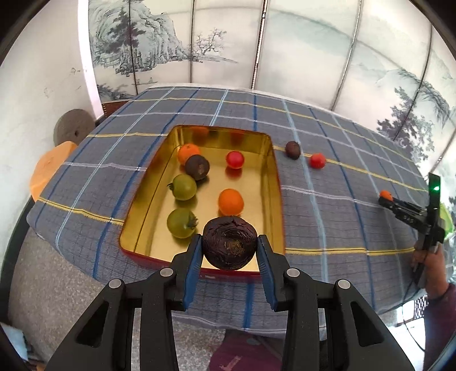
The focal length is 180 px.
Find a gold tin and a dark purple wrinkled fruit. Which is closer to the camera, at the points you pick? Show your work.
Gold tin: pixel (275, 183), depth ≈ 23.6 cm
Dark purple wrinkled fruit: pixel (229, 245), depth ≈ 10.6 cm
Compare the depths: 10.6 < 23.6
Closer to the camera: dark purple wrinkled fruit
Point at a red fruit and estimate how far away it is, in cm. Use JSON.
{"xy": [317, 160], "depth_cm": 30.6}
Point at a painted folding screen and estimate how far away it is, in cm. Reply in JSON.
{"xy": [254, 43], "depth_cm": 66.5}
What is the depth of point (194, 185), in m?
0.24
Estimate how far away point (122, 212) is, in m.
0.23
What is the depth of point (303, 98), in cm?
84.6
